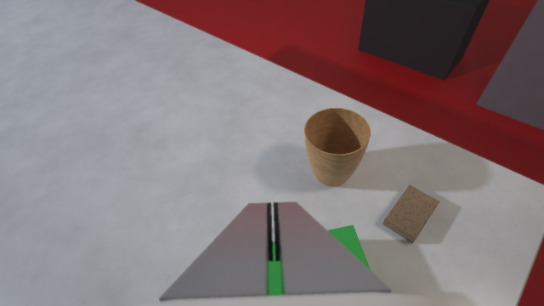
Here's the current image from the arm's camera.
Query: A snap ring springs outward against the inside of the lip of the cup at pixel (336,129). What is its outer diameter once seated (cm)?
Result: 6.8
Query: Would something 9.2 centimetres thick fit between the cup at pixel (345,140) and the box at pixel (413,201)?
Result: No
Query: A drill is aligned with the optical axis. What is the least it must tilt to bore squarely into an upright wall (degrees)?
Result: 51
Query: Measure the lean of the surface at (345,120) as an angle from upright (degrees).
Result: 4
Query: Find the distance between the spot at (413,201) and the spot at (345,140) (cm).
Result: 10.5
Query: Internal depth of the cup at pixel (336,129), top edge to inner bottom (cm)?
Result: 7.7
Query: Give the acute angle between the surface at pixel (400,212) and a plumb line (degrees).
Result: 90
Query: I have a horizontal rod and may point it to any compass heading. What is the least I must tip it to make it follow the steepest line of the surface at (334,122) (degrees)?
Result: 85
